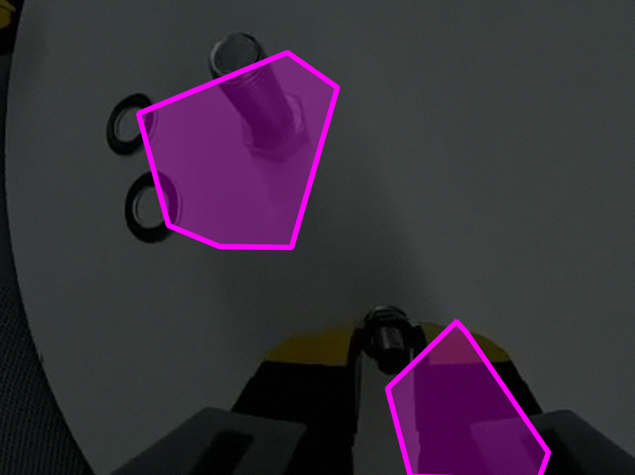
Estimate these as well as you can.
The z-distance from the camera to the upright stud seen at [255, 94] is 11.8cm.
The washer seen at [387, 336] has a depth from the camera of 12.3cm.
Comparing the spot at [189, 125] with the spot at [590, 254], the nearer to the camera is the spot at [590, 254].
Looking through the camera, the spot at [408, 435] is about 15.3cm away.
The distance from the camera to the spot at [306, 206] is 16.8cm.
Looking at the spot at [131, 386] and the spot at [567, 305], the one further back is the spot at [131, 386].
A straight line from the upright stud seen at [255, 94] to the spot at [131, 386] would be 16.4cm long.
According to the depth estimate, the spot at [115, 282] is 17.9cm from the camera.
